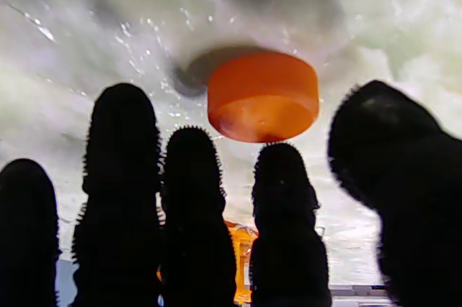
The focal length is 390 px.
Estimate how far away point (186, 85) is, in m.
0.128
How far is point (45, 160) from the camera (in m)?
0.200
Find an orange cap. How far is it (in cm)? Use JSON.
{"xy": [264, 96], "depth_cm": 10.9}
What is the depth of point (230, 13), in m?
0.096
